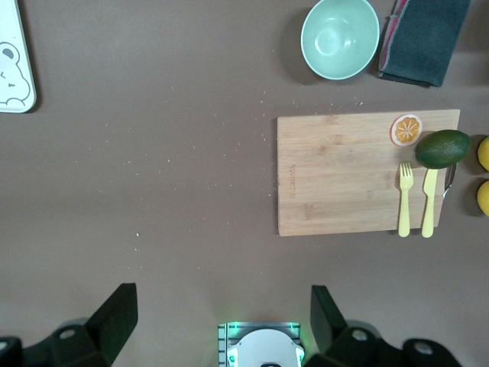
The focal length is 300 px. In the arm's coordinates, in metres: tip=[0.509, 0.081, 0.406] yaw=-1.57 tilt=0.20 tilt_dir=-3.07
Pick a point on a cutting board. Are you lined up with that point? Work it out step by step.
Cutting board: pixel (340, 160)
Spot straight below the gripper: (234, 148)
Offset right in the picture ~ 0.195 m
Offset up in the picture ~ -0.021 m
Picture right, in the arm's axes = (cos(yaw), sin(yaw)) = (cos(-1.57), sin(-1.57)) = (0.001, -1.000)
Picture up, in the arm's axes = (-sin(yaw), cos(yaw)) = (1.000, 0.001)
Move = offset right * picture right + offset up * picture up = 0.195 * (0.001, -1.000) + (-0.021) * (1.000, 0.001) = (-0.021, -0.195) m
New position = tip + move = (0.509, 0.081) + (-0.021, -0.195) = (0.488, -0.114) m
Distance to move = sqrt((-0.021)**2 + (-0.195)**2) = 0.196 m
Lined up (within 0.02 m)? 0.196 >= 0.02, so no
